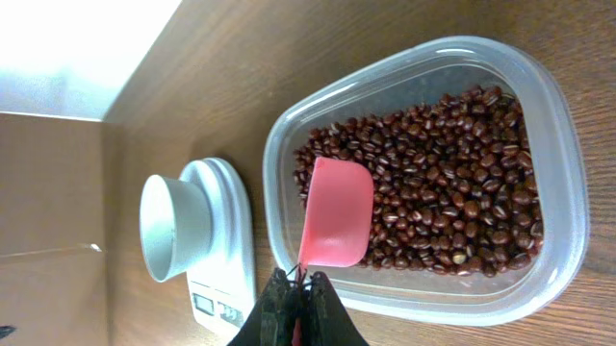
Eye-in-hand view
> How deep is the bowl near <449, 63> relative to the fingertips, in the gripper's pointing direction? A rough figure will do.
0.06 m
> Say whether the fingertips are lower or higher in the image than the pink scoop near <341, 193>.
Lower
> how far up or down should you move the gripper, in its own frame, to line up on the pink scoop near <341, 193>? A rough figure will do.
0.02 m up
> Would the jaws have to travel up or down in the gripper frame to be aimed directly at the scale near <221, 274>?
Down
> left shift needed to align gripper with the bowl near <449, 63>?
No
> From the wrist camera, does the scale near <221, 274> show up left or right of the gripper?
Left
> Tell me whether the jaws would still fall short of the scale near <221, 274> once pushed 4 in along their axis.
Yes
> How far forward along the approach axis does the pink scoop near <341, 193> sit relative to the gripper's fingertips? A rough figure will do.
0.02 m
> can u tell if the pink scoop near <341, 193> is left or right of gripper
Right
